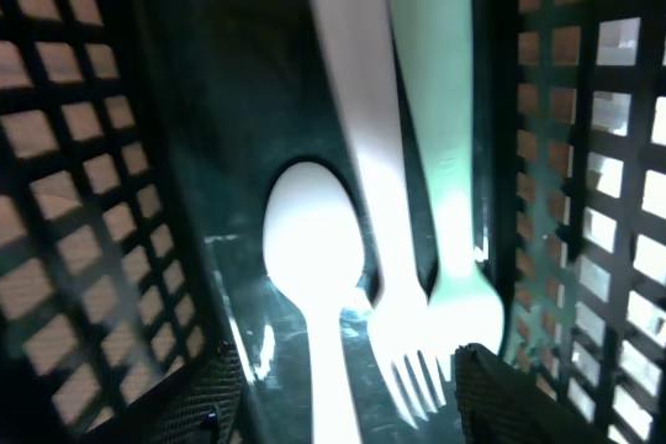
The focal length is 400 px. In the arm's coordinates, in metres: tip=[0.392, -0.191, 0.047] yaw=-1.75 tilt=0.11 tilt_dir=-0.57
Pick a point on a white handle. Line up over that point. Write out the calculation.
White handle: at (353, 25)
Going straight down, the gripper lands at: (331, 268)
Error right in the image ≈ 0.006 m
Error up in the image ≈ 0.078 m
Image right, in the arm's axes = (cos(yaw), sin(yaw)) = (cos(-1.75), sin(-1.75)) = (-0.178, -0.984)
Image up, in the arm's axes = (-sin(yaw), cos(yaw)) = (0.984, -0.178)
Move = error right × image right + error up × image up = 0.006 × (-0.178, -0.984) + 0.078 × (0.984, -0.178) = (0.076, -0.020) m
New position = tip + move = (0.392, -0.191) + (0.076, -0.020) = (0.468, -0.211) m
Distance to move = √(0.076² + (-0.020)²) = 0.079 m
Lined up to begin with (within 0.02 m)? 0.079 ≥ 0.02, so no
